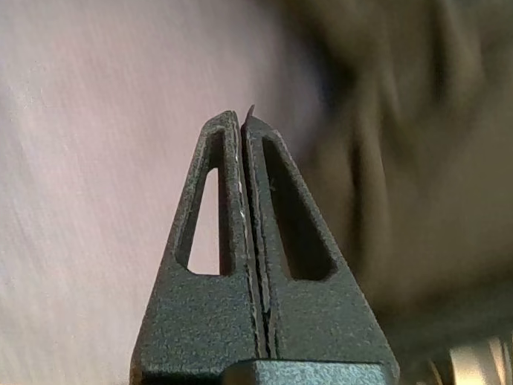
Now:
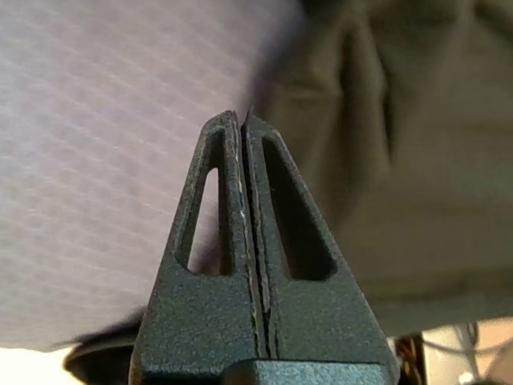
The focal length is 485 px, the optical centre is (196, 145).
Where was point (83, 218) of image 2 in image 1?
[122, 288]
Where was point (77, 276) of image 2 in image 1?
[114, 338]
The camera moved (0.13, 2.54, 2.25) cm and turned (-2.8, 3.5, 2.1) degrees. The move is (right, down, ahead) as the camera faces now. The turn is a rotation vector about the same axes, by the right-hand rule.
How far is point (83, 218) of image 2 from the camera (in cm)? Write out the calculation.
Match in image 1: (122, 288)
Lens distortion: small
Corrected for the turn = (122, 288) rotated by (2.8, -3.5, -2.1) degrees = (97, 267)
Disparity in y = 267 - 218 = 49 px
Pixels from centre = 267 - 145 = 122 px
Depth = (focal length * move down - pixels from centre * move ahead) / disparity = (485 * 2.54 - 122 * 2.25) / 49 = (1231.9 - 274.5) / 49 = 957.4 / 49 = 19.5 cm
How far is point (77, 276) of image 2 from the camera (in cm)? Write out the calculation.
Match in image 1: (114, 338)
Lens distortion: small
Corrected for the turn = (114, 338) rotated by (2.8, -3.5, -2.1) degrees = (92, 316)
Disparity in y = 316 - 276 = 40 px
Pixels from centre = 316 - 145 = 171 px
Depth = (focal length * move down - pixels from centre * move ahead) / disparity = (485 * 2.54 - 171 * 2.25) / 40 = (1231.9 - 384.75) / 40 = 847.15 / 40 = 21.2 cm
